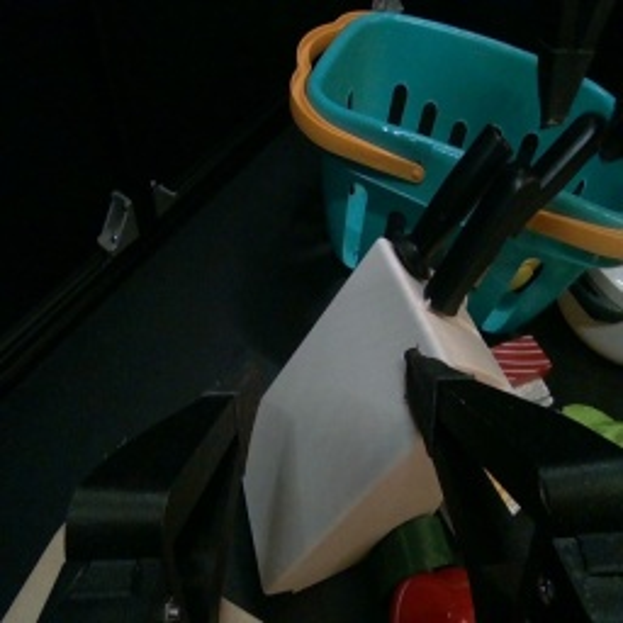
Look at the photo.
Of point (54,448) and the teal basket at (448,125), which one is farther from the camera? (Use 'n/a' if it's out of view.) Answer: Between the teal basket at (448,125) and point (54,448), the object deeper in the scene is the teal basket at (448,125).
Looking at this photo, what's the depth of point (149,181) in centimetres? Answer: From the look of it, point (149,181) is 32.6 cm from the camera.
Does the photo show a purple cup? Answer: no
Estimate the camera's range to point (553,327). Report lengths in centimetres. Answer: Seen from the camera, point (553,327) lies at a depth of 34.1 cm.
